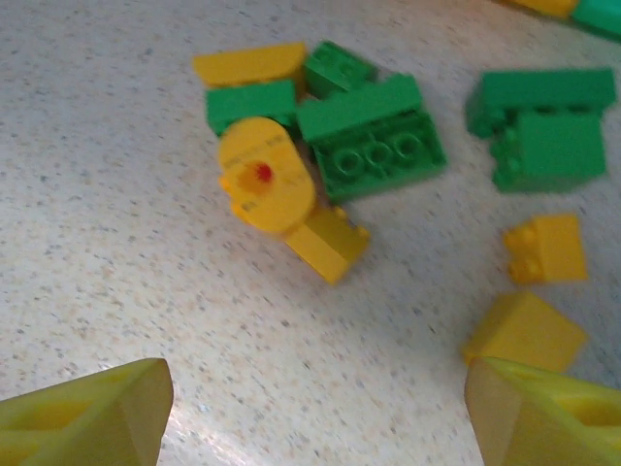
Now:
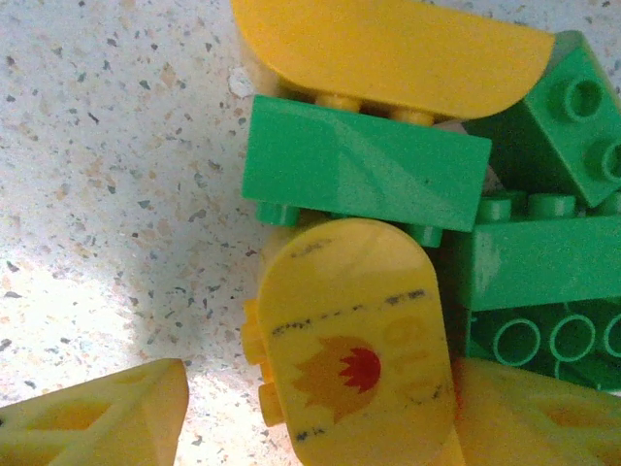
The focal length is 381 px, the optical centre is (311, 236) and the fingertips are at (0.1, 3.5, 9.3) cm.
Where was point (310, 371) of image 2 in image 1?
[243, 178]
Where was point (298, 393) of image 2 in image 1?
[239, 188]
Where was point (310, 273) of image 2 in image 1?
[234, 139]
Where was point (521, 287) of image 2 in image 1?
[324, 125]
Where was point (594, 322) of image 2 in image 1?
[385, 142]
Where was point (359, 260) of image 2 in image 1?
[251, 130]
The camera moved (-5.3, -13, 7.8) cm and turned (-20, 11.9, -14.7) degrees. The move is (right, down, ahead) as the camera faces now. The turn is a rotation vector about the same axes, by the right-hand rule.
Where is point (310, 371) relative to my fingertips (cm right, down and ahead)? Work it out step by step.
In image 1: (243, 178)
Lens distortion: small
Corrected for the turn = (243, 178) rotated by (20, -11.9, 14.7) degrees = (181, -11)
Disparity in y = -11 − 371 = -382 px
Pixels from centre = -11 − 236 = -247 px
Depth = (focal length × move down − pixels from centre × move ahead) ÷ disparity = (381 × (-13) − (-247) × 7.8) ÷ (-382) = (-4953 − (-1926.6)) ÷ (-382) = -3026.4 ÷ (-382) = 7.9 cm
Right of the camera = (x − centre x) × depth ÷ focal length = (310 − 311) × 7.9 ÷ 381 = 0.0 cm
Down from the camera = (y − centre y) × depth ÷ focal length = (371 − 236) × 7.9 ÷ 381 = 2.8 cm
Offset = (right, down, depth) − fingertips = (0.0, 2.8, 7.9) − (0.1, 3.5, 9.3) = (-0.1, -0.7, -1.4) cm
Between the fingers? maybe
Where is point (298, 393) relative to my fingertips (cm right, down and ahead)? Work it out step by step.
In image 1: (239, 188)
Lens distortion: small
Corrected for the turn = (239, 188) rotated by (20, -11.9, 14.7) degrees = (174, 0)
Disparity in y = 0 − 393 = -393 px
Pixels from centre = 0 − 236 = -236 px
Depth = (focal length × move down − pixels from centre × move ahead) ÷ disparity = (381 × (-13) − (-236) × 7.8) ÷ (-393) = (-4953 − (-1840.8)) ÷ (-393) = -3112.2 ÷ (-393) = 7.9 cm
Right of the camera = (x − centre x) × depth ÷ focal length = (298 − 311) × 7.9 ÷ 381 = -0.3 cm
Down from the camera = (y − centre y) × depth ÷ focal length = (393 − 236) × 7.9 ÷ 381 = 3.3 cm
Offset = (right, down, depth) − fingertips = (-0.3, 3.3, 7.9) − (0.1, 3.5, 9.3) = (-0.4, -0.2, -1.4) cm
Between the fingers? yes
